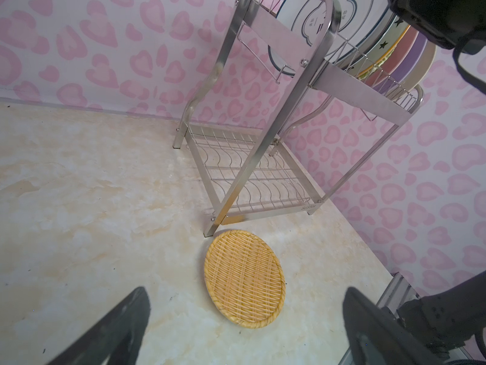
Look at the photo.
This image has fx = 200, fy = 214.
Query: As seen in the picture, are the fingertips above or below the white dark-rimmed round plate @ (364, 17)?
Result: below
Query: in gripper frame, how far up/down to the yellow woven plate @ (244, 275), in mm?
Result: 258 down
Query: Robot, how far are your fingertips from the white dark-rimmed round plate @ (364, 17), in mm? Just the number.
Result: 383
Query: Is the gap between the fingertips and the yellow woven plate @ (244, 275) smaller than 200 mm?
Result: no
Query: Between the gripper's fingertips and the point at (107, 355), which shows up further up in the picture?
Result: the gripper's fingertips
